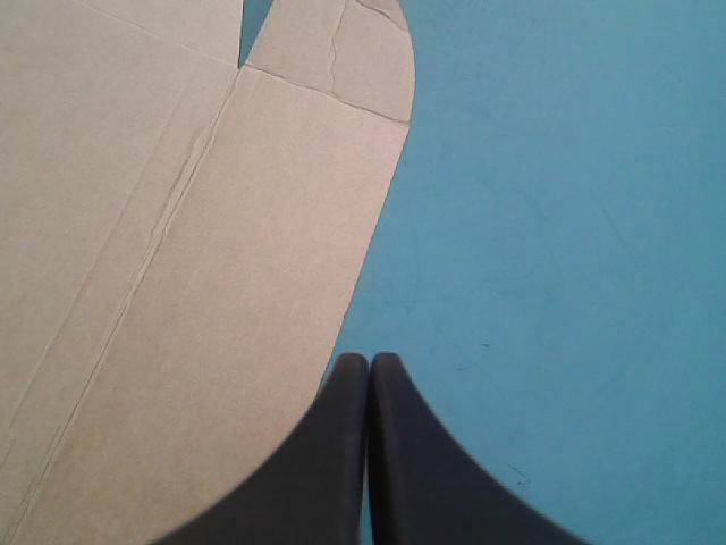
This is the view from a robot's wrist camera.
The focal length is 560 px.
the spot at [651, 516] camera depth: 10.4 inches
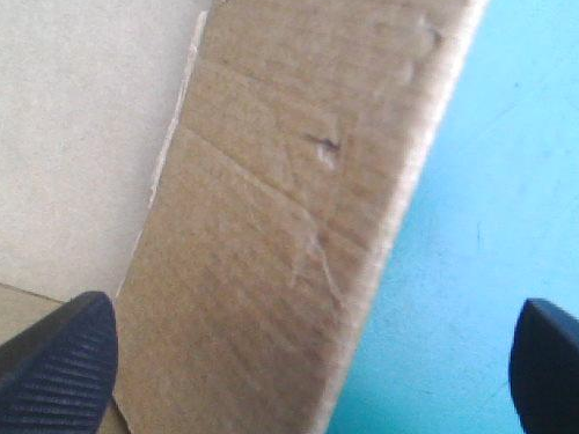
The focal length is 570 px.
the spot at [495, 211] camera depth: 8.1 inches
